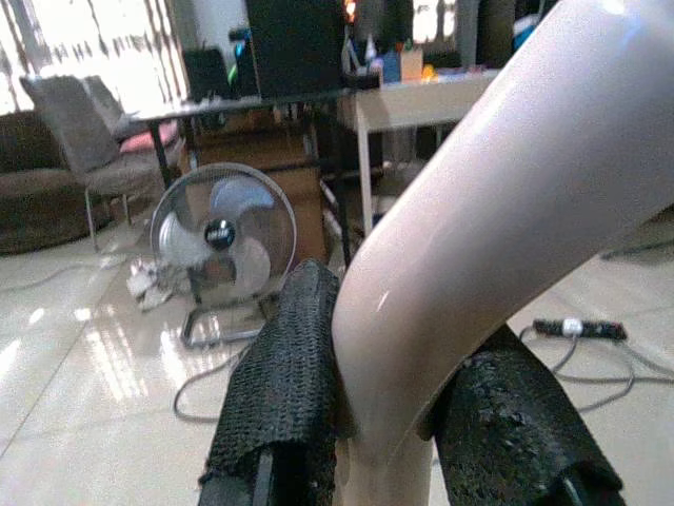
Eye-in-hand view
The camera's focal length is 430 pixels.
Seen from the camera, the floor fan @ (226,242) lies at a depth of 119.0 cm.
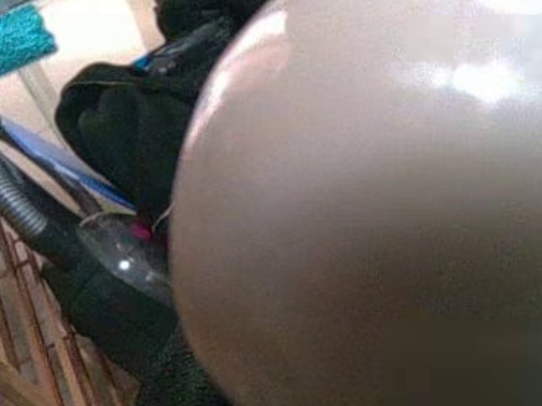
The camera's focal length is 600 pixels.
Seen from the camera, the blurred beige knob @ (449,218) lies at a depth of 4.8 cm.
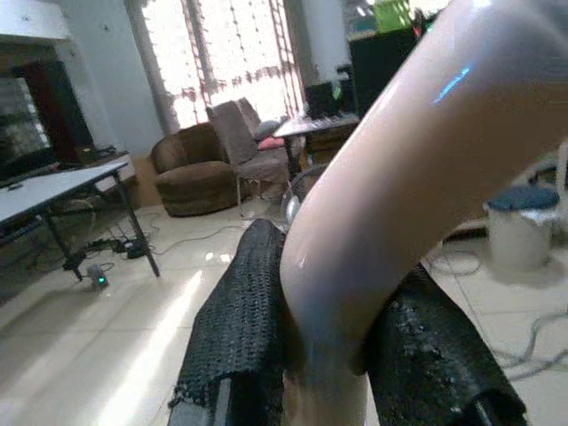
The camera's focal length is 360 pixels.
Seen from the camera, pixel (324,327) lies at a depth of 6.6 cm.
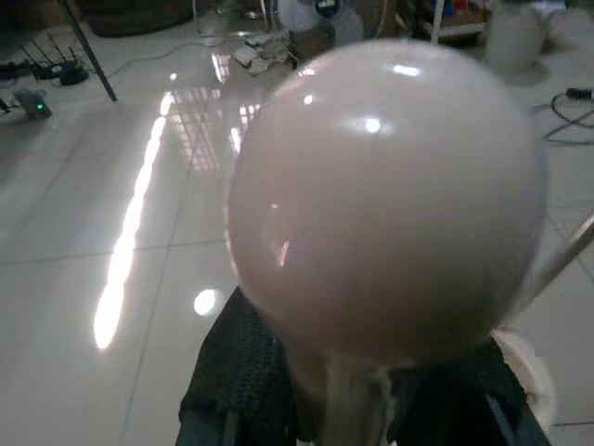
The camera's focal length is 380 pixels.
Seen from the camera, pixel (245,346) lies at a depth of 6.0 cm.
